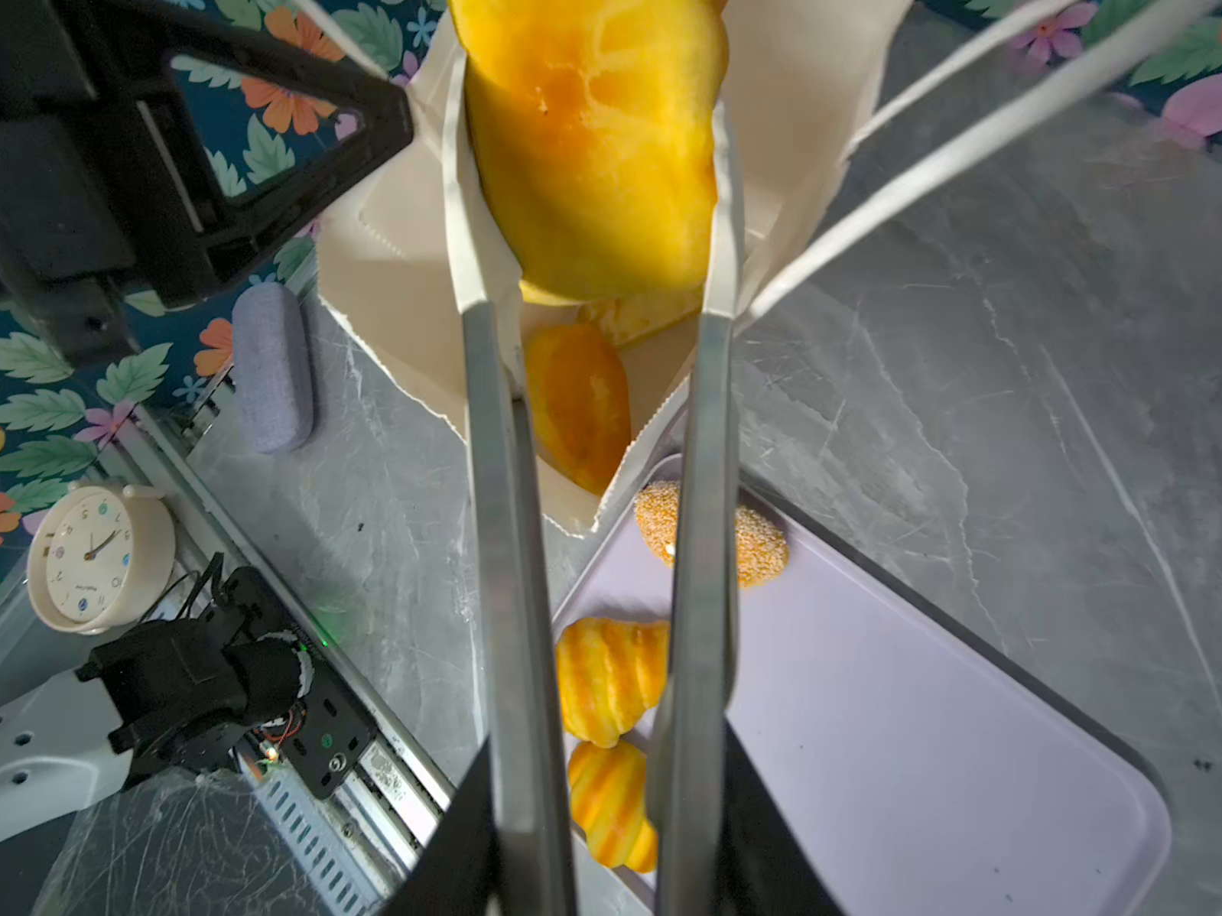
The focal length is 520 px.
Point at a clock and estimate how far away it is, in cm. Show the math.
Position in the image: (101, 556)
Opposite edges: (28, 557), (173, 561)
Span in the image = √((173 - 28)² + (561 - 557)²) = 145 px
True span ≈ 13.7 cm
Distance = focal length × true span / span in the image = 520 × 13.7 / 145 = 49.1 cm
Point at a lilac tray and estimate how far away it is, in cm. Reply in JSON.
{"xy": [957, 800], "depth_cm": 34.1}
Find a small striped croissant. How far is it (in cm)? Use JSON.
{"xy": [610, 654], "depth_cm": 36.2}
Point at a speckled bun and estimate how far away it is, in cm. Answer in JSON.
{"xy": [657, 505], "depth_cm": 37.3}
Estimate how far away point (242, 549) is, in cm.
49.1
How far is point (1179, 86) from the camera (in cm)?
37.7
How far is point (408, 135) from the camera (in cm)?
16.7
